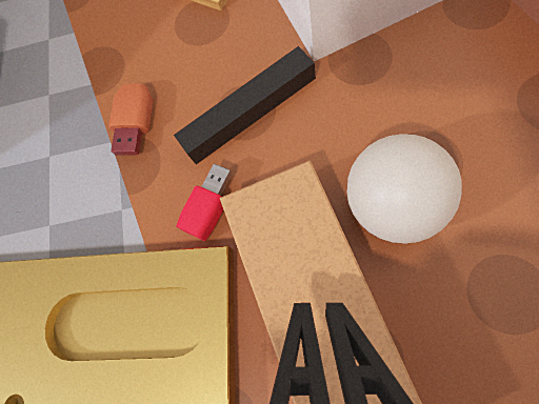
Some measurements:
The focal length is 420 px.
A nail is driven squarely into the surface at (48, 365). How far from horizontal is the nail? around 90 degrees
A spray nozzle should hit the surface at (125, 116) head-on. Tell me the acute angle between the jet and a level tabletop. around 90 degrees
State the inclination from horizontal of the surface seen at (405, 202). around 34 degrees
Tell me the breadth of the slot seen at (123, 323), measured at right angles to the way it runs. around 1 inch
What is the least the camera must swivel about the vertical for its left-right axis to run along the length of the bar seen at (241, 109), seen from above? around 36 degrees
